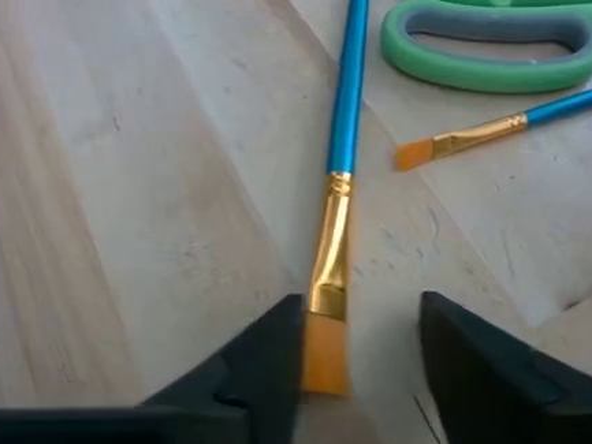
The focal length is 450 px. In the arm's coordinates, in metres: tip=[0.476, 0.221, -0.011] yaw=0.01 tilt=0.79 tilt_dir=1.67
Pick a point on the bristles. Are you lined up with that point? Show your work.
Bristles: at (324, 358)
Going straight down, the gripper lands at: (372, 317)
Error right in the picture ≈ -0.010 m
Error up in the picture ≈ -0.011 m
Picture right, in the arm's axes = (cos(yaw), sin(yaw)) = (cos(0.01), sin(0.01)) = (1.000, 0.010)
Picture up, in the arm's axes = (-sin(yaw), cos(yaw)) = (-0.010, 1.000)
Move = error right × picture right + error up × picture up = -0.010 × (1.000, 0.010) + (-0.011) × (-0.010, 1.000) = (-0.010, -0.011) m
Goal = tip + move = (0.476, 0.221) + (-0.010, -0.011) = (0.466, 0.210) m
Distance to move = √((-0.010)² + (-0.011)²) = 0.015 m
Lined up (within 0.02 m)? 0.015 < 0.02, so yes
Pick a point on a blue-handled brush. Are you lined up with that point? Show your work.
Blue-handled brush: at (338, 123)
Going straight down, the gripper lands at: (372, 317)
Error right in the picture ≈ -0.007 m
Error up in the picture ≈ 0.052 m
Picture right, in the arm's axes = (cos(yaw), sin(yaw)) = (cos(0.01), sin(0.01)) = (1.000, 0.010)
Picture up, in the arm's axes = (-sin(yaw), cos(yaw)) = (-0.010, 1.000)
Move = error right × picture right + error up × picture up = -0.007 × (1.000, 0.010) + 0.052 × (-0.010, 1.000) = (-0.008, 0.052) m
Goal = tip + move = (0.476, 0.221) + (-0.008, 0.052) = (0.468, 0.273) m
Distance to move = √((-0.008)² + 0.052²) = 0.053 m
Lined up (within 0.02 m)? 0.053 ≥ 0.02, so no
